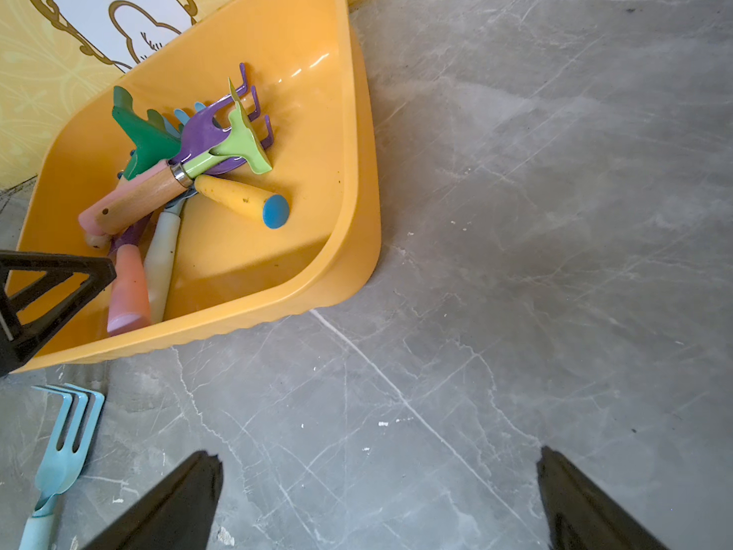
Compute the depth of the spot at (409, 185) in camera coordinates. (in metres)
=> 0.241 m
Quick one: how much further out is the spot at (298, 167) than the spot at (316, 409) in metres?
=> 0.064 m
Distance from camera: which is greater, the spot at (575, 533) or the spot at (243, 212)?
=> the spot at (243, 212)
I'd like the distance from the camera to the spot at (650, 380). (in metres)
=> 0.158 m
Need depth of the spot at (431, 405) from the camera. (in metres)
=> 0.194 m
